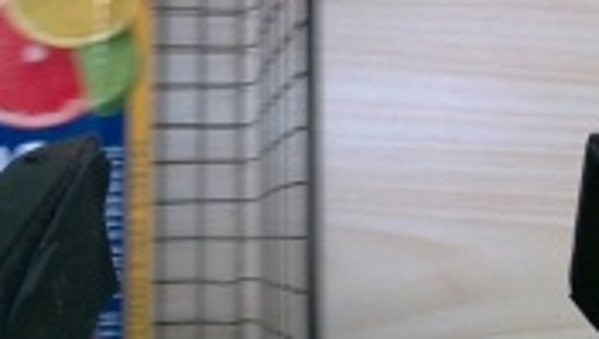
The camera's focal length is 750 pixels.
Report the depth value at the point at (183, 268).
1) 16.6 cm
2) 24.7 cm
3) 11.2 cm
4) 36.7 cm
Answer:
2
Estimate the distance from the camera to the point at (580, 63).
1) 55.9 cm
2) 28.8 cm
Answer:
2
What is the distance between the point at (244, 296) and the point at (261, 279), measured point to point?
Answer:
0.8 cm.
For this image, determine the depth of the point at (261, 279).
1) 13.2 cm
2) 25.3 cm
Answer:
2
Camera-to-point at (244, 296) range?
1) 25.1 cm
2) 16.7 cm
Answer:
1
Find the distance between the point at (573, 124) and the camera.
1) 10.2 cm
2) 28.5 cm
3) 17.0 cm
Answer:
2
At what distance from the camera does the point at (166, 77) appear?
1) 48.3 cm
2) 179.8 cm
3) 93.2 cm
4) 25.1 cm
Answer:
4
